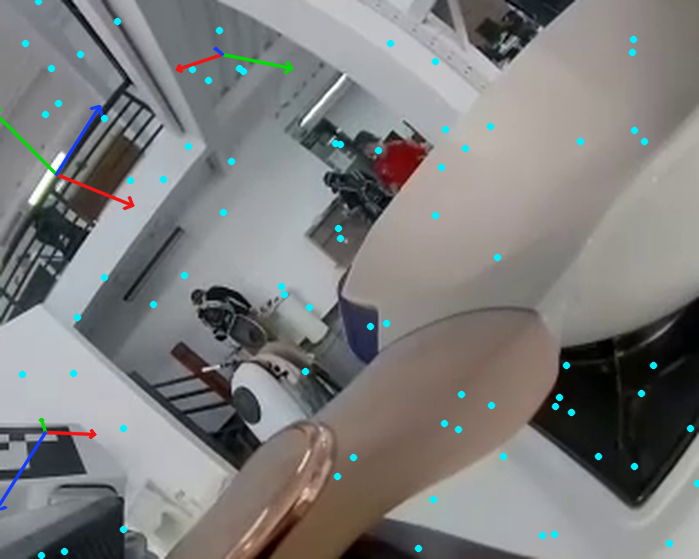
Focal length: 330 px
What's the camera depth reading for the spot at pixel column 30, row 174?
4.10 m.
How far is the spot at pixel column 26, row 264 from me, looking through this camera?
2.78 m.
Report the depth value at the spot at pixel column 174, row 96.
2.26 m.
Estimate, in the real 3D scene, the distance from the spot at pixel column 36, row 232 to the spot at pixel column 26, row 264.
0.46 m.
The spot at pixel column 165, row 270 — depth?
3.87 m.
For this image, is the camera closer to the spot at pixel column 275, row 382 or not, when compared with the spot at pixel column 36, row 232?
Yes.
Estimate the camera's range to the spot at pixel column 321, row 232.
4.48 m.
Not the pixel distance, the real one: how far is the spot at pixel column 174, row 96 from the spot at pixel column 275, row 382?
2.32 m.
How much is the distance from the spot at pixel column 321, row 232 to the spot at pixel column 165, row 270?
2.08 m.
